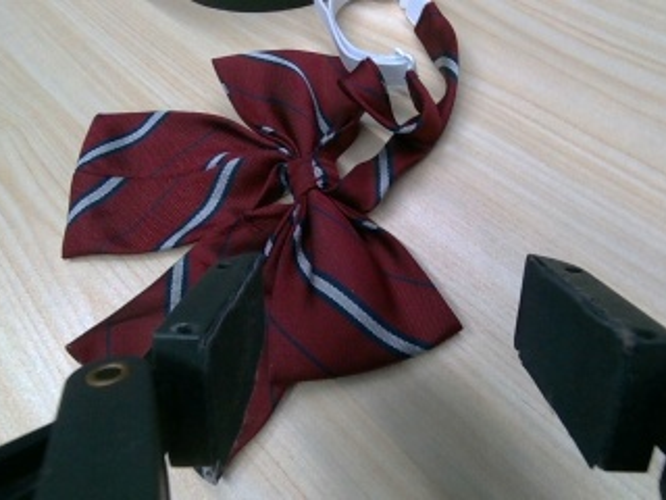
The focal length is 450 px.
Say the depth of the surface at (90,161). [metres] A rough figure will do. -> 0.17
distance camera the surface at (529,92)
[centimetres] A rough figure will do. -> 17
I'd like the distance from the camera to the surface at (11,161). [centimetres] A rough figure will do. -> 20
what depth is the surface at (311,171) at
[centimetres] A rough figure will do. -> 15
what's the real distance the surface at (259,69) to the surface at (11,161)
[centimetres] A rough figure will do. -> 12
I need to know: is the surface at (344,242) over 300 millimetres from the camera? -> No.
